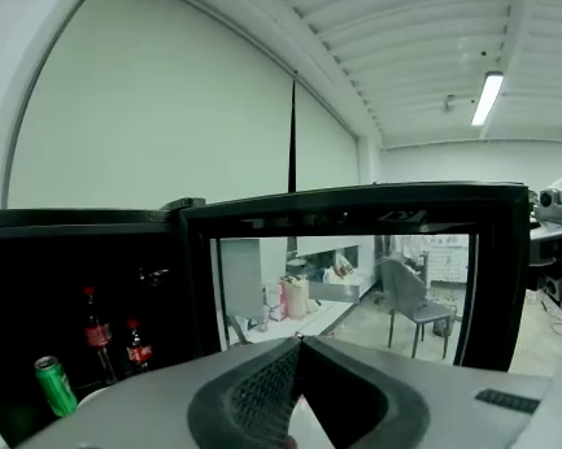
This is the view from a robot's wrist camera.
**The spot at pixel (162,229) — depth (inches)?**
10.8in.

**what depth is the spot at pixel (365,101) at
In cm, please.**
251.5cm.

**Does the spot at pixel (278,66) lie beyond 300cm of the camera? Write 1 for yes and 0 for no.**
0

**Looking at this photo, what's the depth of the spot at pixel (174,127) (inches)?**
36.7in.

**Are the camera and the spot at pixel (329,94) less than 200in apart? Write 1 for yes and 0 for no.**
1

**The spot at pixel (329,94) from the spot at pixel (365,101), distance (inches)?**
33.5in.

